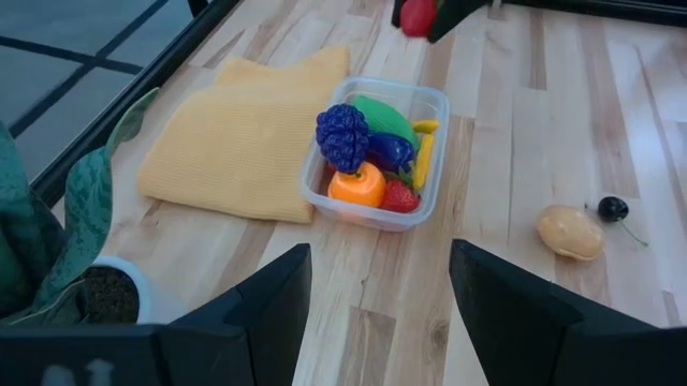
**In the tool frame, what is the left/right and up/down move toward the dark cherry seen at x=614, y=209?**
Right by 0.248 m, down by 0.070 m

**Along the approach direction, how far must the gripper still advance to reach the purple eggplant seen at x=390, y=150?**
0.228 m

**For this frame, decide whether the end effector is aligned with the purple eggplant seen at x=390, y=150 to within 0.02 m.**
No

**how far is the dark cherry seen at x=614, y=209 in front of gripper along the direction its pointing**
0.213 m

